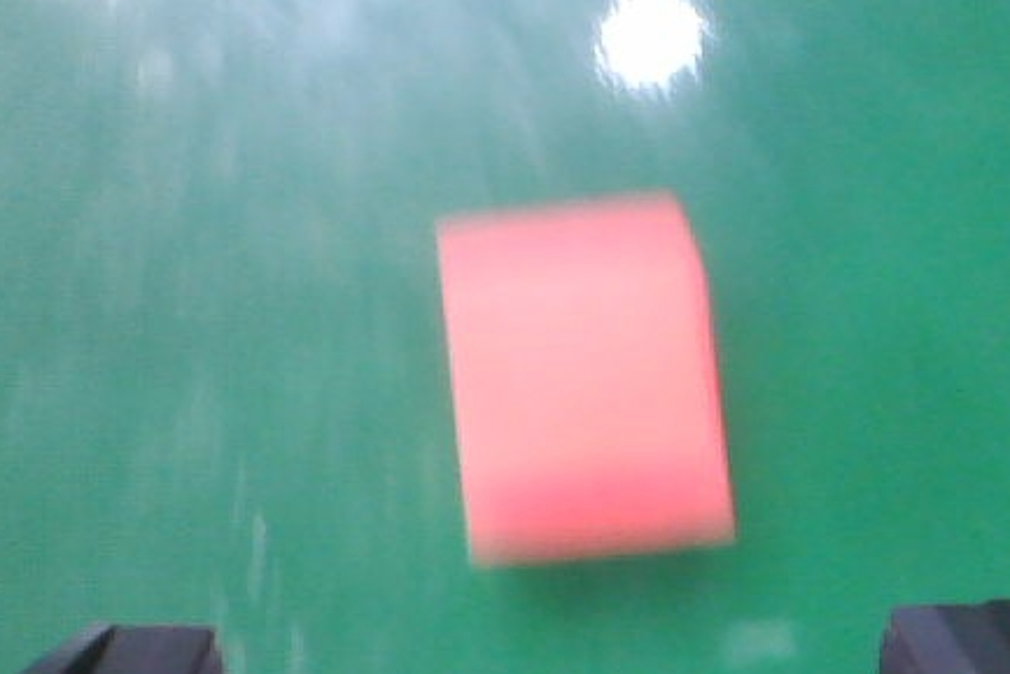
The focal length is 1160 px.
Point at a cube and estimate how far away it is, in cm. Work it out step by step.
Pixel: (584, 376)
Edges: (453, 395), (717, 364)
Size in pixels = sqrt((717 - 453)**2 + (395 - 364)**2) = 266 px
Actual size ~ 3.5 cm
Depth = focal length * actual size / size in pixels = 1160 * 3.5 / 266 = 15.3 cm
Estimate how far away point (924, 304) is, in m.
0.182
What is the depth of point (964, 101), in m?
0.184
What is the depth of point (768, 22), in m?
0.186
